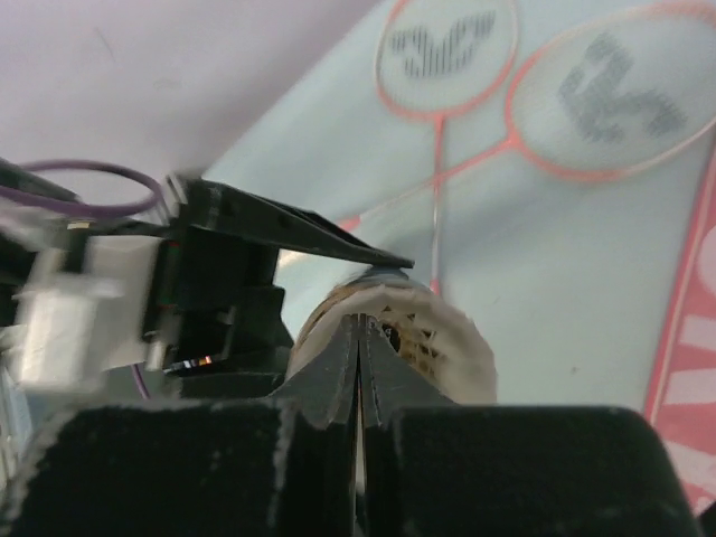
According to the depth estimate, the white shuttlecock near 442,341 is 0.153 m from the camera.
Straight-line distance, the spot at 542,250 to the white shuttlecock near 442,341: 0.373 m.
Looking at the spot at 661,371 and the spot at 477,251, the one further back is the spot at 477,251.
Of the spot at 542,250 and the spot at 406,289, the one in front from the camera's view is the spot at 406,289.
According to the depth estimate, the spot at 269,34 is 0.676 m from the camera.
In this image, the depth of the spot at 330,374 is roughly 0.091 m.
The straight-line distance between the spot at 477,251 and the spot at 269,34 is 0.474 m.
